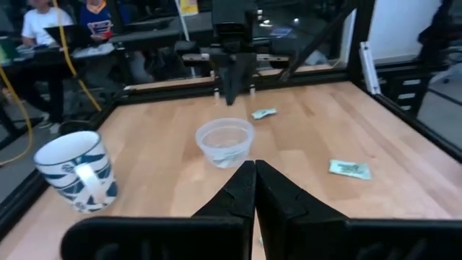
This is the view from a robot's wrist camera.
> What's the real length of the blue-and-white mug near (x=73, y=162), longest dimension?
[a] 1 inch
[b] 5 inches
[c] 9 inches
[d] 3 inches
b
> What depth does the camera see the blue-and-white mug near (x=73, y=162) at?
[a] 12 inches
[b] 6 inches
a
